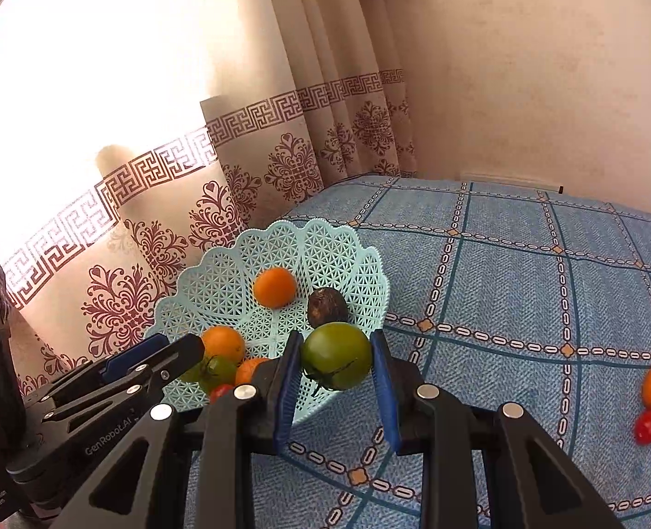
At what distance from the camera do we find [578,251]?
22.3 cm

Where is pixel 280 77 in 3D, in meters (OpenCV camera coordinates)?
(-0.077, -0.309, 0.394)

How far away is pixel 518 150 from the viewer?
2.508 ft

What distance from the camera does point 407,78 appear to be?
2.658ft

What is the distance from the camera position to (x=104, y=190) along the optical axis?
8.60 inches

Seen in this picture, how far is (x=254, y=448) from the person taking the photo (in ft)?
0.215

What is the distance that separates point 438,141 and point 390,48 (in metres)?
0.385

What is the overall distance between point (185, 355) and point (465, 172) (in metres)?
1.065

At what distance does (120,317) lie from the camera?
0.838 ft

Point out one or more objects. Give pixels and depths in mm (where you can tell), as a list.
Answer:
- bed (523, 285): 217 mm
- green tomato (336, 354): 105 mm
- small red tomato (648, 426)

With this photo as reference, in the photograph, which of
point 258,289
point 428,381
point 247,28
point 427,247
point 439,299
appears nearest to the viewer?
point 428,381

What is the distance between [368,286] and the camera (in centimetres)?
22.2

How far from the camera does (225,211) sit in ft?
1.156

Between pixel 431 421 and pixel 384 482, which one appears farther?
pixel 384 482

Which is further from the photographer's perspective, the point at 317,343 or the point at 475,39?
the point at 475,39

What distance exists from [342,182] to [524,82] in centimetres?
75.9

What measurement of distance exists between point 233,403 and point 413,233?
28.0 cm

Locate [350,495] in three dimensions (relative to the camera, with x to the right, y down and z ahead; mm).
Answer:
(14, 143, 132)
